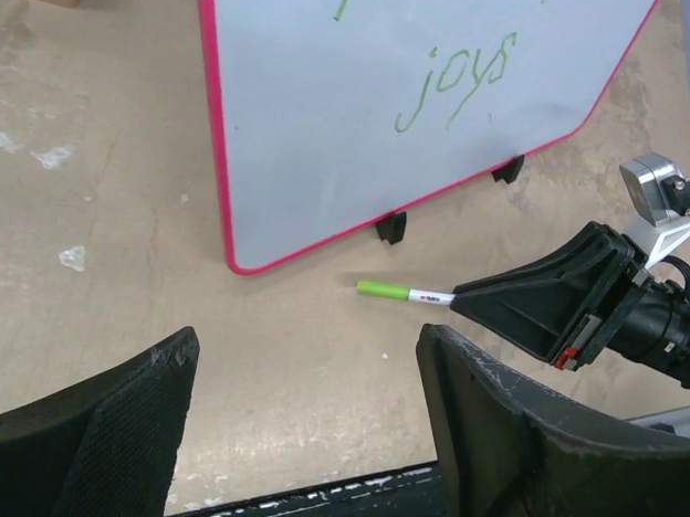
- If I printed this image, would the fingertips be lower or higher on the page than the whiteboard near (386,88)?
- Lower
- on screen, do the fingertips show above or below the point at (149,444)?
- Above
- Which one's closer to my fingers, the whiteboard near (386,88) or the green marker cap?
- The whiteboard
